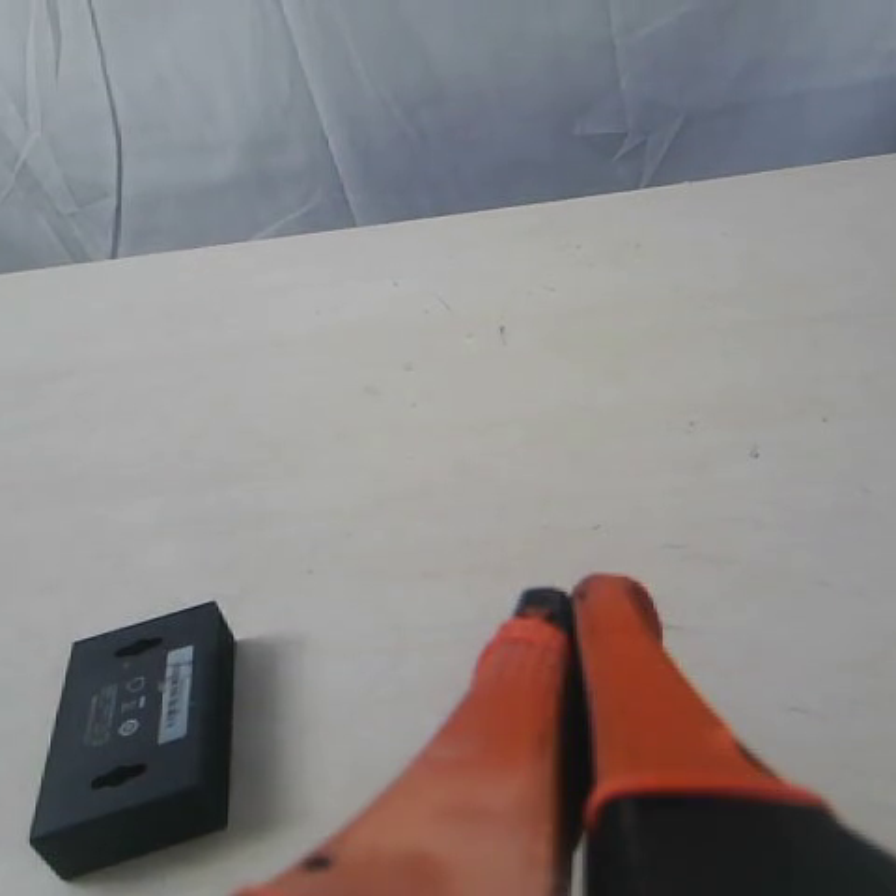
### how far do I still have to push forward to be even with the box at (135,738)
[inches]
5.7 inches.

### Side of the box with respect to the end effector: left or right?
Left.

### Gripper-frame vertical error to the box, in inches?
Down 5.2 inches.

